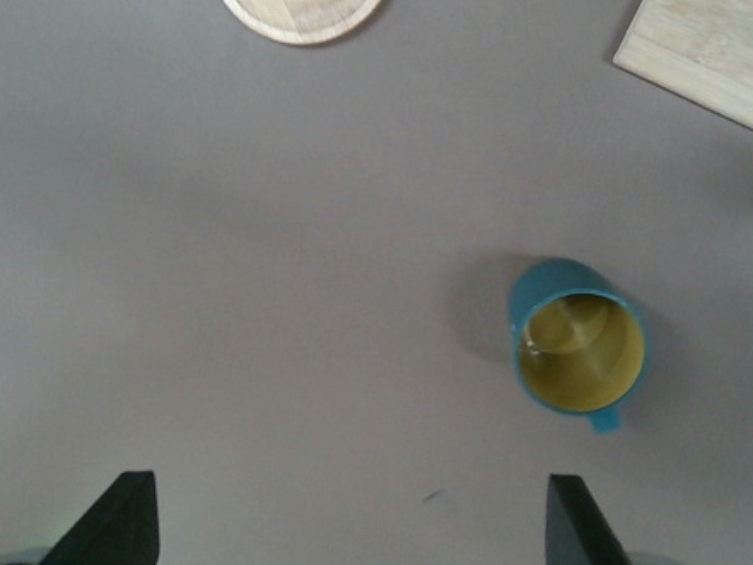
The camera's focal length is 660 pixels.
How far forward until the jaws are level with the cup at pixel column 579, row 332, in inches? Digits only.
13.0
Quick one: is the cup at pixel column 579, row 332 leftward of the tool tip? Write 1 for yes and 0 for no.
0
